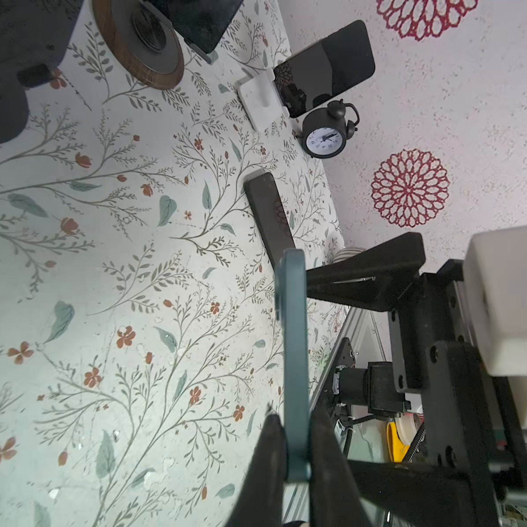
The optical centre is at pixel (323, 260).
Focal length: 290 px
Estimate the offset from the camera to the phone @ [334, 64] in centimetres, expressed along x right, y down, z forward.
(5.3, -27.2, 43.7)
